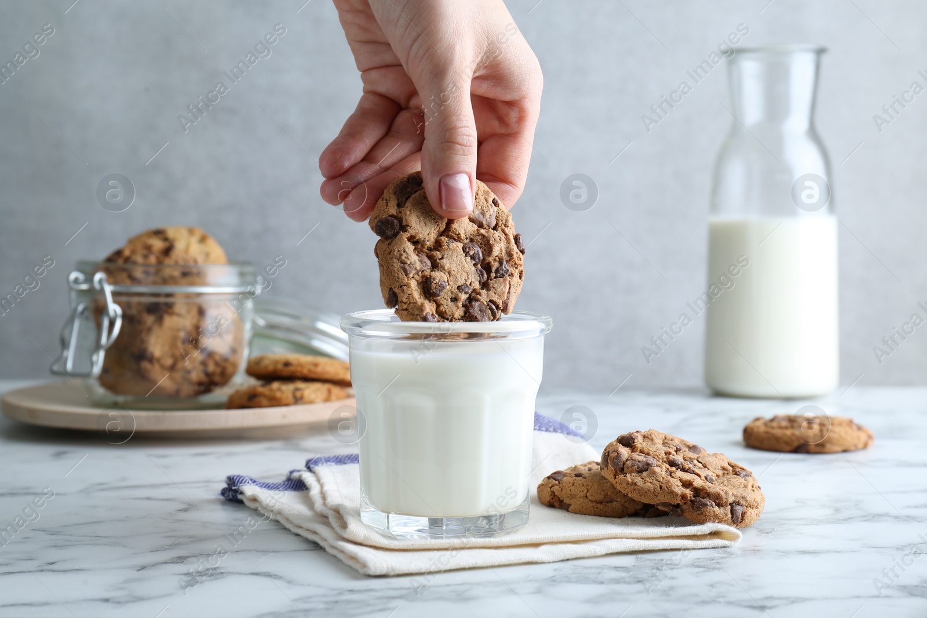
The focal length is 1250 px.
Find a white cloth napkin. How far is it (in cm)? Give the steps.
Pixel: (537, 540)
Opposite edges: (222, 492), (737, 533)
Span in the image = √((737 − 222)² + (533 − 492)²) = 517 px
Actual span ≈ 19.9 cm
Distance = focal length × actual span / span in the image = 1250 × 19.9 / 517 = 48.1 cm
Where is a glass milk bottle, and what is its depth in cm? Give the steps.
Pixel: (772, 234)
Opposite edges: (772, 395), (774, 48)
Span in the image = √((774 − 772)² + (395 − 48)²) = 347 px
Actual span ≈ 21.2 cm
Distance = focal length × actual span / span in the image = 1250 × 21.2 / 347 = 76.4 cm
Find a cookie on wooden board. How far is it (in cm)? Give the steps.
Pixel: (285, 394)
Opposite edges: (228, 398), (347, 391)
Span in the image = √((347 − 228)² + (398 − 391)²) = 119 px
Actual span ≈ 6.3 cm
Distance = focal length × actual span / span in the image = 1250 × 6.3 / 119 = 66.2 cm
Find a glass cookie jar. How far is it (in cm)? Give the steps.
Pixel: (159, 332)
Opposite edges: (62, 341), (250, 324)
Span in the image = √((250 − 62)² + (341 − 324)²) = 189 px
Actual span ≈ 10.0 cm
Distance = focal length × actual span / span in the image = 1250 × 10.0 / 189 = 66.1 cm
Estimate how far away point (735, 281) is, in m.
0.77
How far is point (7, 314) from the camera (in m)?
0.89
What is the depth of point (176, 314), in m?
0.67
